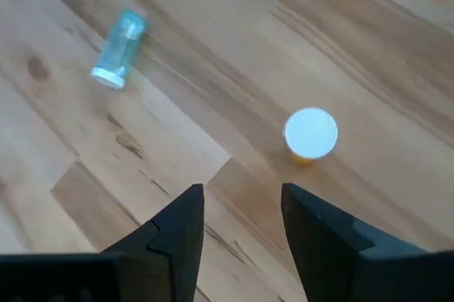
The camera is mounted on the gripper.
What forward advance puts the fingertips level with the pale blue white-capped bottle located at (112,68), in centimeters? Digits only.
13.5
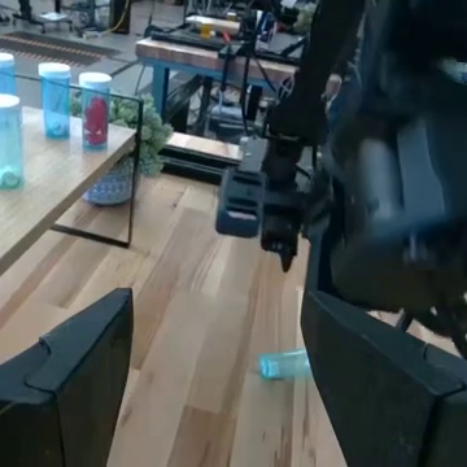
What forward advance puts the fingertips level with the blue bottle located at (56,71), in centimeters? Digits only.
29.0
